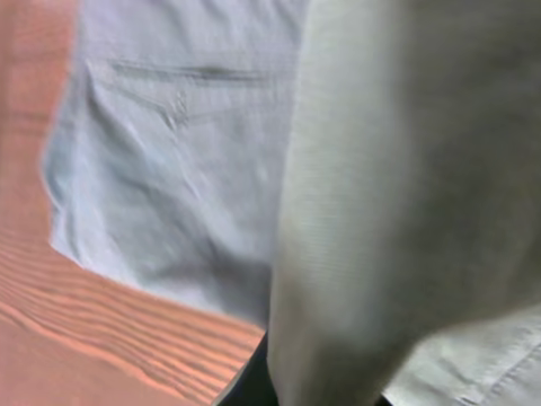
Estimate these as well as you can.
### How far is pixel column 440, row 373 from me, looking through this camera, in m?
0.184m or so.

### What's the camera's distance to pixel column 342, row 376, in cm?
Depth: 6.4cm.

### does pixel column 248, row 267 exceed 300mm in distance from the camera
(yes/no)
no

